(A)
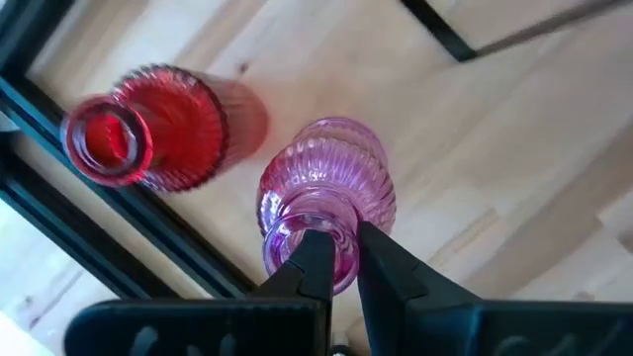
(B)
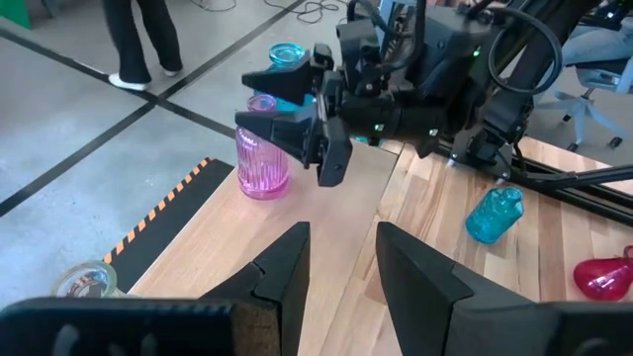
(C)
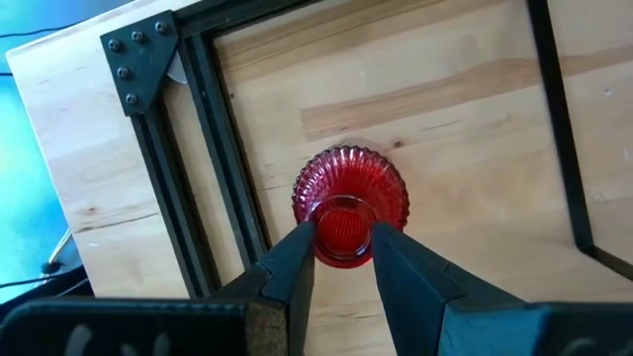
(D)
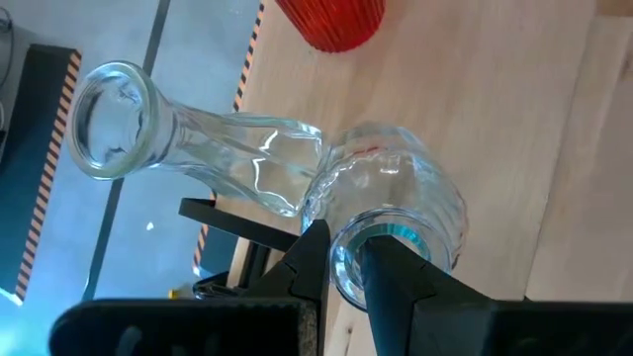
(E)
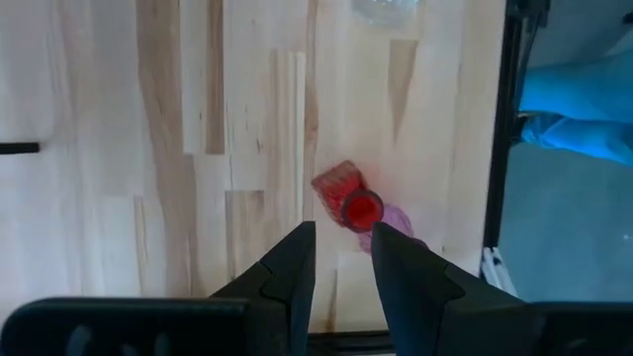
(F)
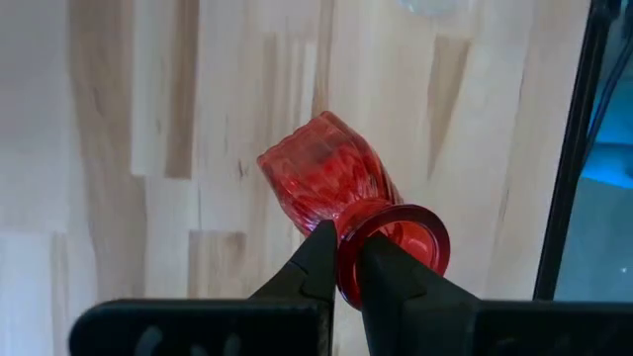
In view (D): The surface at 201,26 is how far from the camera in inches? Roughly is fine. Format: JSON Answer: {"value_in": 59}
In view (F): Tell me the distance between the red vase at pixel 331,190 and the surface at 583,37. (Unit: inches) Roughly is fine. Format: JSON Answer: {"value_in": 12}
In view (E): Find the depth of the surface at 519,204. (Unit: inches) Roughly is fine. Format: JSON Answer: {"value_in": 53}
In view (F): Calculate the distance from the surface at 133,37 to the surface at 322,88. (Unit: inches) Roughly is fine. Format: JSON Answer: {"value_in": 6}
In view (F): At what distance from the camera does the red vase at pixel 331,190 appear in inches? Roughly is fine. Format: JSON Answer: {"value_in": 5}
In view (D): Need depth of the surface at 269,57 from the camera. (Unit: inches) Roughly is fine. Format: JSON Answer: {"value_in": 9}
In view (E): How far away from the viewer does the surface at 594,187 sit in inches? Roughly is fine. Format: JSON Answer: {"value_in": 54}
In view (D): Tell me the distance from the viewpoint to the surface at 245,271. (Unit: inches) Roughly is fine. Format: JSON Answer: {"value_in": 14}
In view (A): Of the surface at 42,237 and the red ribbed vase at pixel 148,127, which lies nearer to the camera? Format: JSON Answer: {"value": "red ribbed vase at pixel 148,127"}
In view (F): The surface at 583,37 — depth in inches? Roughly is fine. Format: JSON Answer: {"value_in": 11}
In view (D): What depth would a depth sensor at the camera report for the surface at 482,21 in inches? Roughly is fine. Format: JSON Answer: {"value_in": 7}
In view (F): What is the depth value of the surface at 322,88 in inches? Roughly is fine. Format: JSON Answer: {"value_in": 10}
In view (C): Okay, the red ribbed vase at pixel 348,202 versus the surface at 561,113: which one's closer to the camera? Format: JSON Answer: {"value": "red ribbed vase at pixel 348,202"}
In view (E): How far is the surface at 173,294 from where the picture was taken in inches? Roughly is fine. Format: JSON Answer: {"value_in": 15}
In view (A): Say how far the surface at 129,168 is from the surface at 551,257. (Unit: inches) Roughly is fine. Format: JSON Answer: {"value_in": 11}
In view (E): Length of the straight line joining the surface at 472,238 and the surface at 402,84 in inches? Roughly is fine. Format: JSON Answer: {"value_in": 8}
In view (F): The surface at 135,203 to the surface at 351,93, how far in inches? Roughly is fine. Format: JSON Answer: {"value_in": 7}
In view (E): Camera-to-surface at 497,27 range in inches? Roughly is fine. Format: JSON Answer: {"value_in": 14}
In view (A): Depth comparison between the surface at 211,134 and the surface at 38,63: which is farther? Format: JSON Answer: {"value": "surface at 38,63"}
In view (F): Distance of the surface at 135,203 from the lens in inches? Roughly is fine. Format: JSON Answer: {"value_in": 10}
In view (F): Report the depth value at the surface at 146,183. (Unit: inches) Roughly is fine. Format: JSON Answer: {"value_in": 10}
